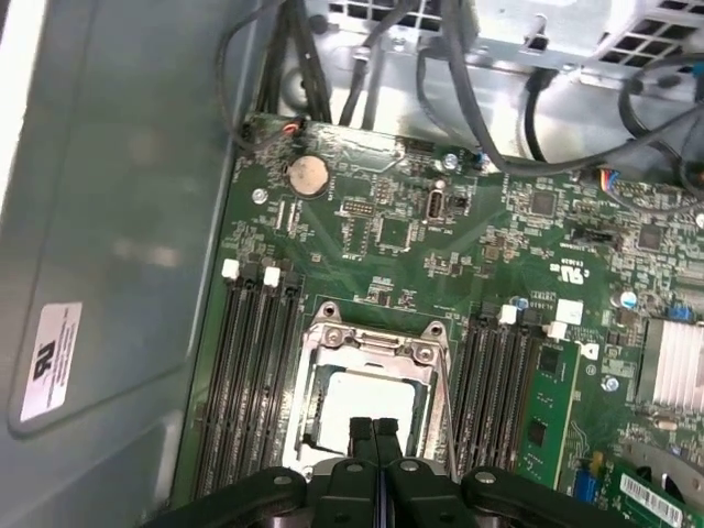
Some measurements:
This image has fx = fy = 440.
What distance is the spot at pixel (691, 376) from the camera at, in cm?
21.1 centimetres

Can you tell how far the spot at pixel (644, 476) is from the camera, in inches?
7.2 inches

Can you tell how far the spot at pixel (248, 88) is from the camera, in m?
0.230 metres

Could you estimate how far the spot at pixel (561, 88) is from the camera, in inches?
9.6 inches

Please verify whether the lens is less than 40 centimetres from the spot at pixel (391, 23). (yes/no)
yes

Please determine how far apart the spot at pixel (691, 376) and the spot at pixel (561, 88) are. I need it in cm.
16.5 centimetres

